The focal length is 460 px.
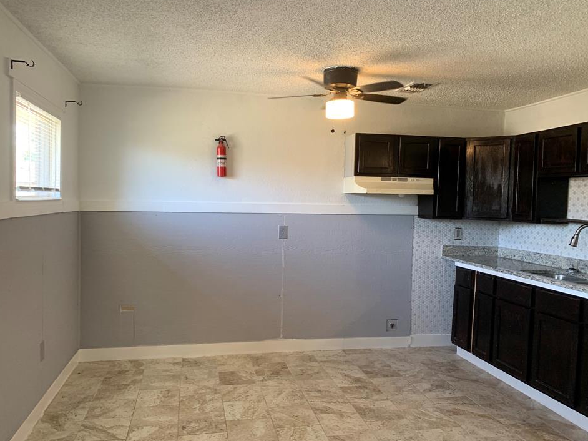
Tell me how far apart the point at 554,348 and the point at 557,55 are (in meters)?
1.98

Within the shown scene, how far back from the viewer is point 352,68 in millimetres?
3299

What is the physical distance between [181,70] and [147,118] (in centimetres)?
78

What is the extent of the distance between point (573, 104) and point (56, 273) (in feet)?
14.6

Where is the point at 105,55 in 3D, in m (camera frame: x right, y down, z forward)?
(-1.31, -1.14, 3.19)

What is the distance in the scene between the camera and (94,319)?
13.4 ft

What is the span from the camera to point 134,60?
3.28 meters

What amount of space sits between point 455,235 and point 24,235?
384cm

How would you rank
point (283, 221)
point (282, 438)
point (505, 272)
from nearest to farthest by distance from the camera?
point (282, 438), point (505, 272), point (283, 221)

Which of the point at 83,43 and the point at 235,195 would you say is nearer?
the point at 83,43

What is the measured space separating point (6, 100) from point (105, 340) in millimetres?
2381

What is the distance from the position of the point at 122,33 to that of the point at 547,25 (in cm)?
239

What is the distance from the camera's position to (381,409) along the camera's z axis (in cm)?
329

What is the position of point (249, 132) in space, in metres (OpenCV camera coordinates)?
(-0.42, -0.82, 4.31)

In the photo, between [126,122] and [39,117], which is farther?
[126,122]

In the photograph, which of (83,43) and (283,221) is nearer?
(83,43)

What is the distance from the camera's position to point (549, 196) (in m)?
4.03

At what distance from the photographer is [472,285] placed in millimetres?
4165

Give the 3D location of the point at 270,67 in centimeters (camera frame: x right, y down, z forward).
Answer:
(-17, -113, 339)

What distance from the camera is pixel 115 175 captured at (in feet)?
13.4

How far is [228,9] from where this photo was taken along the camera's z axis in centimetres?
236

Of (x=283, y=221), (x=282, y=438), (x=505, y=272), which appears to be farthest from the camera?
(x=283, y=221)

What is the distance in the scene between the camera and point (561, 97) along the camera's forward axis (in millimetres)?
4107
